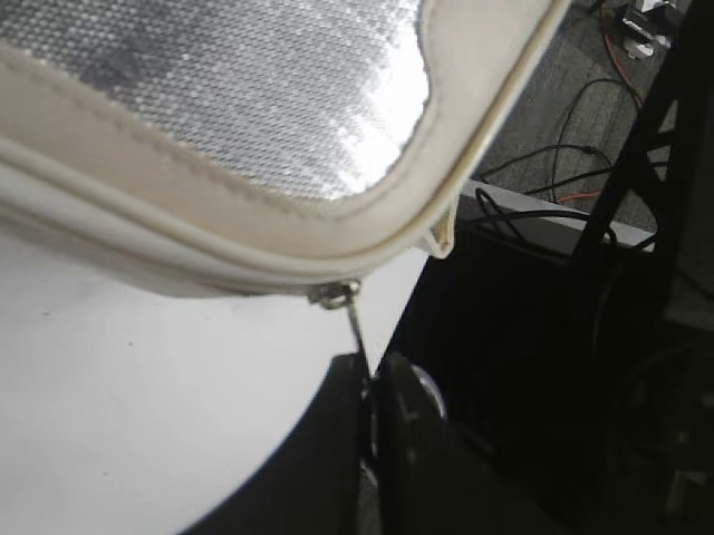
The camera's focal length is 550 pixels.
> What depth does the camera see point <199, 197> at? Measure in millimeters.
roughly 100 millimeters
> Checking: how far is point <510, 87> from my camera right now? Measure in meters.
roughly 0.121 meters
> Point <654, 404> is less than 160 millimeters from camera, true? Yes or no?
no
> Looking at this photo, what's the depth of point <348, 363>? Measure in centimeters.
roughly 11.2 centimeters
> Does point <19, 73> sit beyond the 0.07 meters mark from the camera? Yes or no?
yes
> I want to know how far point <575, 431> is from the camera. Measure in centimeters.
roughly 42.5 centimeters
